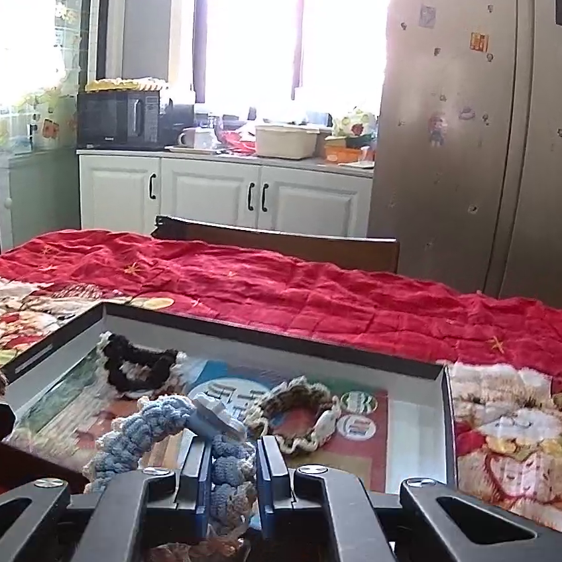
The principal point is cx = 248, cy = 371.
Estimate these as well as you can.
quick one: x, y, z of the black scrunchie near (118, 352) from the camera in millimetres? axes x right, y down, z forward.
(-89, 18, 368)
